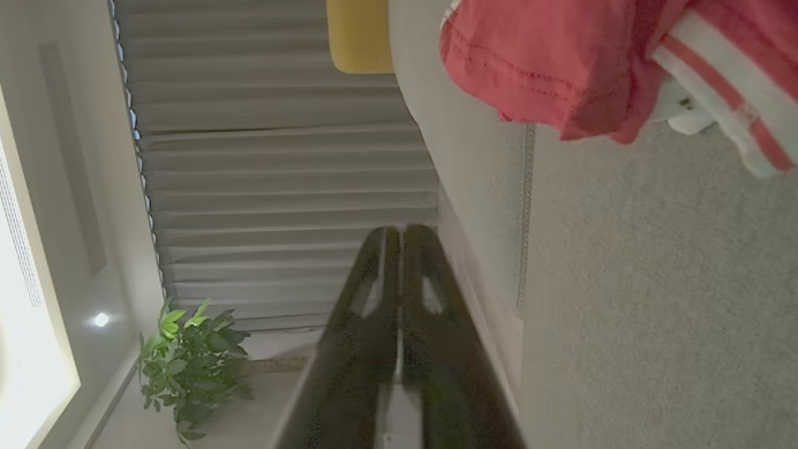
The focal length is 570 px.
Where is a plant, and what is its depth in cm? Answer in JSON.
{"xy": [192, 358], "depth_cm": 350.9}
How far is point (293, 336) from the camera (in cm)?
425.7
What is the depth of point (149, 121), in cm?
373.1
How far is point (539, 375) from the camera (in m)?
0.39
